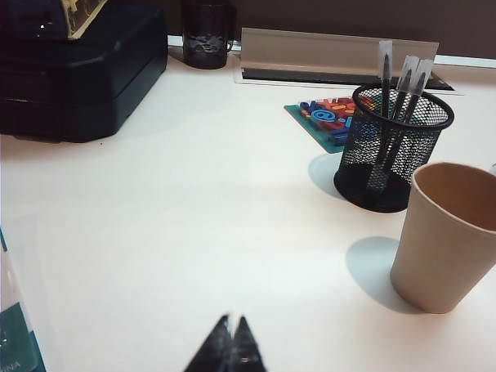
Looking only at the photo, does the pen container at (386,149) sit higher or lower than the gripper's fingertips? higher
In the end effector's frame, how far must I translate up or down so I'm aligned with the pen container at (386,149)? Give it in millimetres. 54 down
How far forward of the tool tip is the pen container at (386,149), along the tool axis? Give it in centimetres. 23.8
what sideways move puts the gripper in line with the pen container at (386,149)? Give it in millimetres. 111 right
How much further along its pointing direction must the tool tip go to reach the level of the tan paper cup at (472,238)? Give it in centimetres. 11.3
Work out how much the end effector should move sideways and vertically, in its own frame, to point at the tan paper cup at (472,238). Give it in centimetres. 12.8 right and 5.6 down
